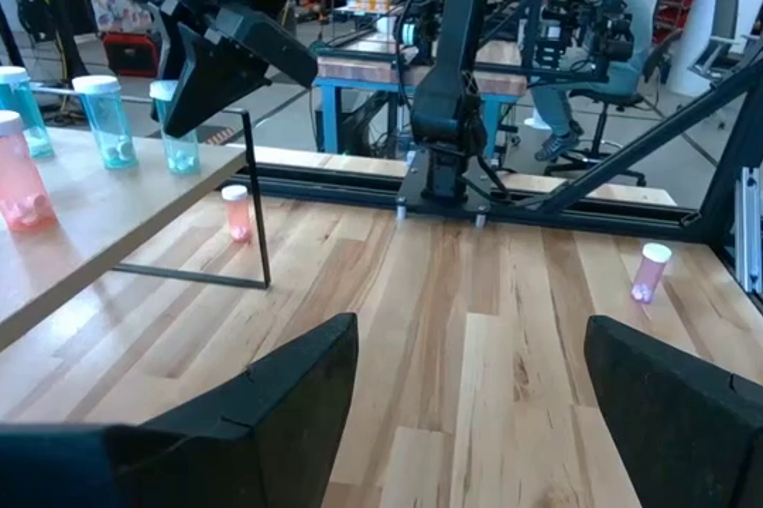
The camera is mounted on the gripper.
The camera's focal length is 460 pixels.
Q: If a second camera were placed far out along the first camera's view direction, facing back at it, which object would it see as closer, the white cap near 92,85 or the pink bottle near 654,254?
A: The pink bottle
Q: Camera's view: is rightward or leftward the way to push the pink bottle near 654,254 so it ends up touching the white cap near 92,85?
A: Leftward
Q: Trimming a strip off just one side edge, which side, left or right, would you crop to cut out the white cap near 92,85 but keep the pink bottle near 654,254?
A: Left
